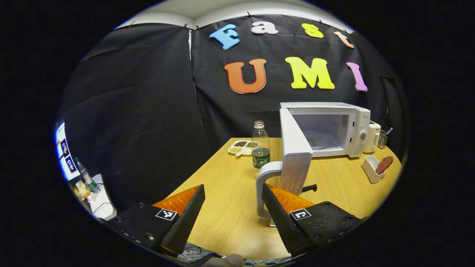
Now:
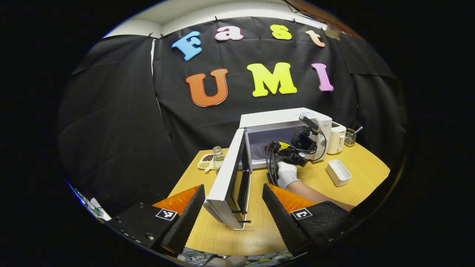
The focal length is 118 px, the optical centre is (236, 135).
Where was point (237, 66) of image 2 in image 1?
[275, 58]
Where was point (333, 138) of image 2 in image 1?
[370, 134]
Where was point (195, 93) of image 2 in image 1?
[233, 80]
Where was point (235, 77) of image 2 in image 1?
[273, 68]
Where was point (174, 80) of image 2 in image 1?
[212, 66]
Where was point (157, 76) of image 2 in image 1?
[196, 62]
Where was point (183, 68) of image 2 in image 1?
[221, 57]
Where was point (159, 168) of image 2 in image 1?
[185, 151]
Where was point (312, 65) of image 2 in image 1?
[347, 64]
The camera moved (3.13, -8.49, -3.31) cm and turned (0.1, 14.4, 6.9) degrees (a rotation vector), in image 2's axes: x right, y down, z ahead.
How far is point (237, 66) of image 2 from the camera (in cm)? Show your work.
In image 1: (275, 58)
Lens distortion: too large to triangulate
Estimated depth ≈ 68.9 cm
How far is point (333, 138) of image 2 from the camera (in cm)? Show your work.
In image 1: (370, 134)
Lens distortion: too large to triangulate
Estimated depth ≈ 44.1 cm
